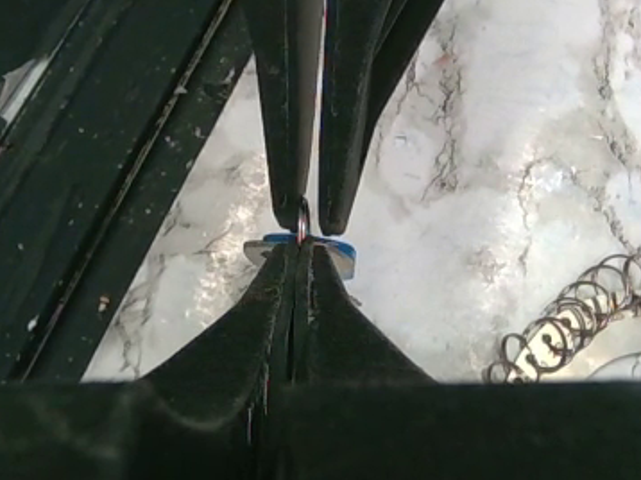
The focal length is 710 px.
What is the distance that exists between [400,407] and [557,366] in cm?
28.6

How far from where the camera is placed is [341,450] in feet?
0.11

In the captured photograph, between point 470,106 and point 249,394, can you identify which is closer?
point 249,394

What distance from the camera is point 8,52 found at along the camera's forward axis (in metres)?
0.35

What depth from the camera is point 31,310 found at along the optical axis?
1.030ft

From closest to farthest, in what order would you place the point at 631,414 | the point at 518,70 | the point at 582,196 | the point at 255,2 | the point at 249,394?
1. the point at 631,414
2. the point at 249,394
3. the point at 255,2
4. the point at 582,196
5. the point at 518,70

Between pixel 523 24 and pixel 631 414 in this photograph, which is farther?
pixel 523 24

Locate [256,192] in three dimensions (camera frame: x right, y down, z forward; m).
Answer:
(-0.029, -0.022, 0.327)

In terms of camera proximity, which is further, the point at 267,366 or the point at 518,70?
the point at 518,70

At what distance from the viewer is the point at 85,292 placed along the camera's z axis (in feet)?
1.04

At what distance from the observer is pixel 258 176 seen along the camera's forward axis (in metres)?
0.33

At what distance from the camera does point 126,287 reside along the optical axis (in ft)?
1.04

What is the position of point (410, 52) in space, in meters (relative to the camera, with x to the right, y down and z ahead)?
(0.022, -0.046, 0.169)

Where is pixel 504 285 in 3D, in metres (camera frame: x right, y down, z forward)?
(0.081, 0.020, 0.312)

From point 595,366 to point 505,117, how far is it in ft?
0.40

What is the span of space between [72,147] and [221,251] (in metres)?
0.09

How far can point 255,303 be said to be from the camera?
0.11 meters

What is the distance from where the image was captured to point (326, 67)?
0.438 feet

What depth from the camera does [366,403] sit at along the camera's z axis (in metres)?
0.04

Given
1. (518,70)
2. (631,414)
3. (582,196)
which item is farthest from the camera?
(518,70)

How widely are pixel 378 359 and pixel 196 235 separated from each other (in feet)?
0.79

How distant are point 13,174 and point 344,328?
0.28 meters

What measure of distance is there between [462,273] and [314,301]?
212 mm
